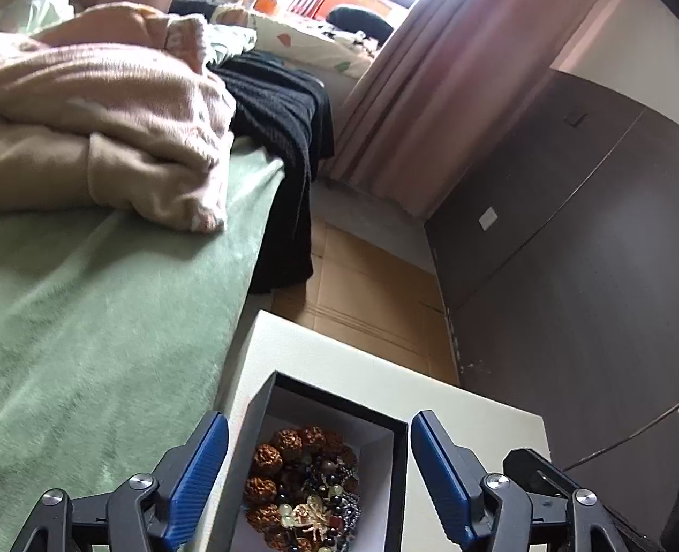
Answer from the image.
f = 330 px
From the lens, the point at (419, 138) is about 138.8 cm away.
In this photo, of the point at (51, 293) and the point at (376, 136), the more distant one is the point at (376, 136).
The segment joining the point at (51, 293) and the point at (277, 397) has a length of 19.7 cm.
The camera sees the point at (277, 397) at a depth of 18.7 cm.
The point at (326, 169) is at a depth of 149.2 cm.
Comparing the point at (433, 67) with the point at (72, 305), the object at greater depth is the point at (433, 67).
